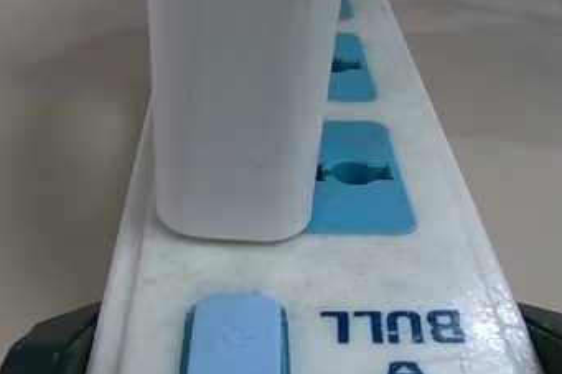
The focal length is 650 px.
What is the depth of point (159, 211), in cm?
9.6
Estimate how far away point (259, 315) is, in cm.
8.1
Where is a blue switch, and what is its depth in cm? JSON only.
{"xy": [238, 363], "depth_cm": 7.5}
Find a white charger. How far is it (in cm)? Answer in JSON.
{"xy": [244, 58], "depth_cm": 7.6}
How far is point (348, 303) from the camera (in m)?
0.087
